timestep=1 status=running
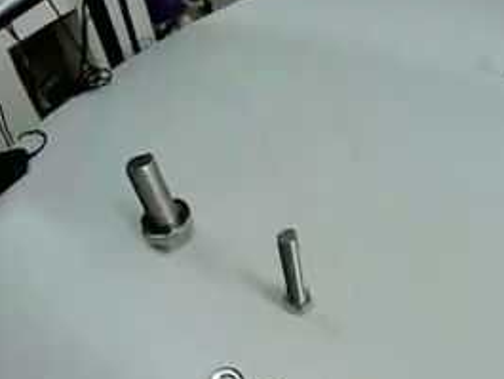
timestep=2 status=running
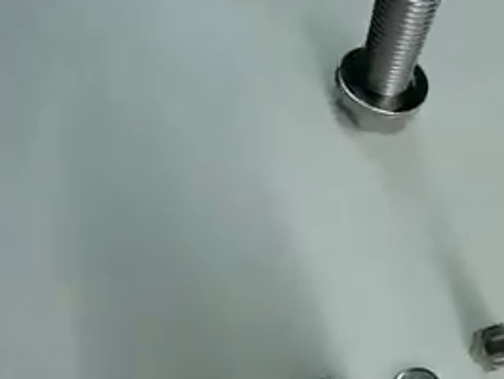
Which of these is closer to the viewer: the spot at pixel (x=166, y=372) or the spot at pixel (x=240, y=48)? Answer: spot at pixel (x=166, y=372)
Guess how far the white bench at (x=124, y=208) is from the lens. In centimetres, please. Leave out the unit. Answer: 15.5
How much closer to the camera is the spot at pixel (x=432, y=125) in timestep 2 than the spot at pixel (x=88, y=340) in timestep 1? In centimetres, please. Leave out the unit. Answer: 5.7
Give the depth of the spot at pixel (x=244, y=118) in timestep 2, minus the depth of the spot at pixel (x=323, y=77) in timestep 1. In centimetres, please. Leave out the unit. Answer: -24.0
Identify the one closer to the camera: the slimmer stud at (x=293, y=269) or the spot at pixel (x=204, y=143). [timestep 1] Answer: slimmer stud at (x=293, y=269)
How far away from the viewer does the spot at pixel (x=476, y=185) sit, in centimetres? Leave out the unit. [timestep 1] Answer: 26.3
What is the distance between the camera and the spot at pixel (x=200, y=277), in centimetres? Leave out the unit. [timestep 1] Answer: 24.3
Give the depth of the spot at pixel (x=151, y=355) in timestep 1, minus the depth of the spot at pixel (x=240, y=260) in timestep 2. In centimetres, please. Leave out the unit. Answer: 6.6
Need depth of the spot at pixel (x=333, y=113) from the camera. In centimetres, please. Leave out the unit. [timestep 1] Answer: 35.4
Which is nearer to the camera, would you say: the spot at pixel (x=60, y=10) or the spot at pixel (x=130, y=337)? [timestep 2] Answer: spot at pixel (x=130, y=337)
